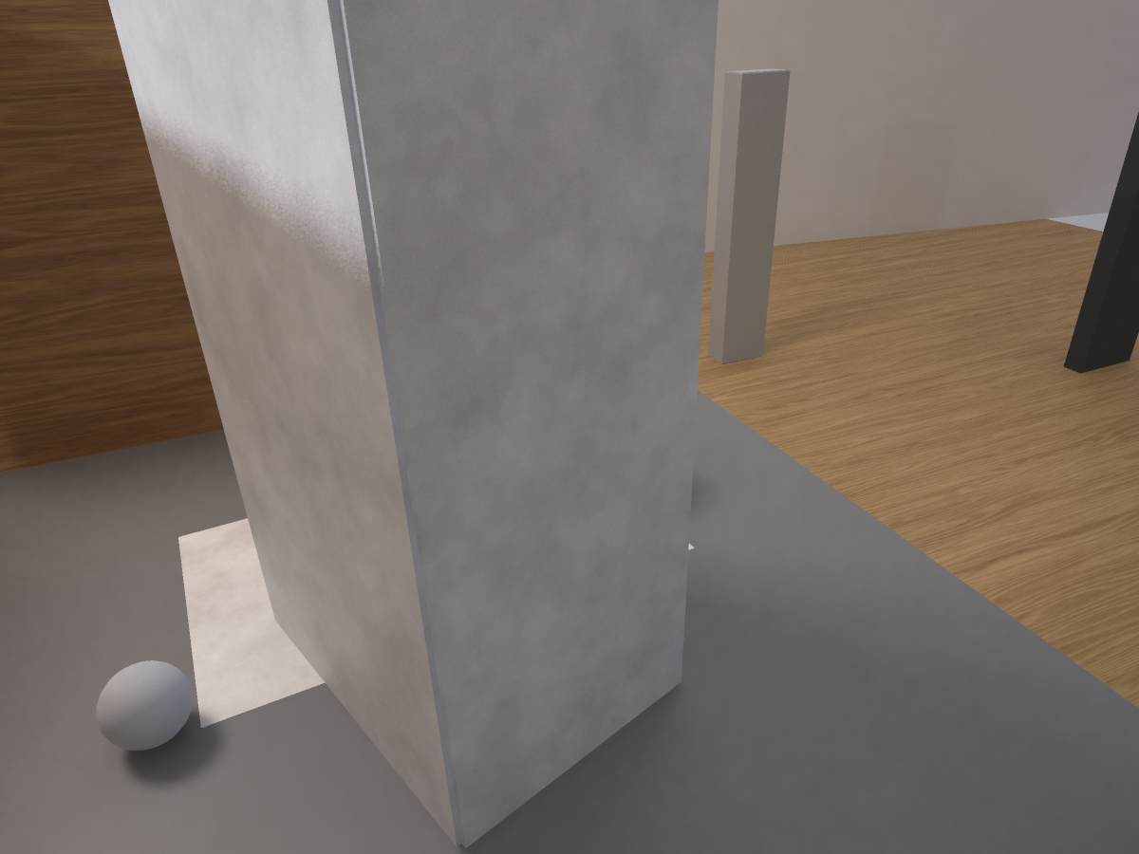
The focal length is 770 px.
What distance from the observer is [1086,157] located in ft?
15.26

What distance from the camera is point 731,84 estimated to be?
252.0cm

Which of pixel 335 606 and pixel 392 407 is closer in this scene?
pixel 392 407

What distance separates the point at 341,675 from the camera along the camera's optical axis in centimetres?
52.5

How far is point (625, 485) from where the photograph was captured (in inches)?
17.13

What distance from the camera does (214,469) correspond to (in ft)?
2.79

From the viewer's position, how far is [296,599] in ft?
1.80

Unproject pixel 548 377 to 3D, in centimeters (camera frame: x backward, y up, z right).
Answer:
(-36.6, 2.4, -1.0)

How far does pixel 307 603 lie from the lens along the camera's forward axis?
0.53 metres

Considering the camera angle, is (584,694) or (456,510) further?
(584,694)

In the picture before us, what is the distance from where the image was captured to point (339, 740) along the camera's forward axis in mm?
523

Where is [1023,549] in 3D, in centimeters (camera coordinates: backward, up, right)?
(-188.4, -30.0, 110.9)

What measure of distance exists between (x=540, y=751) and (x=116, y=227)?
75.8 centimetres

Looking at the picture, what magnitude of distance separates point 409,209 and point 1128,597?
2.00 m

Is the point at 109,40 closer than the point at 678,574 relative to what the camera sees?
No

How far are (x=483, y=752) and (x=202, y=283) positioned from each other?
322mm

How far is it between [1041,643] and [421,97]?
0.58 metres

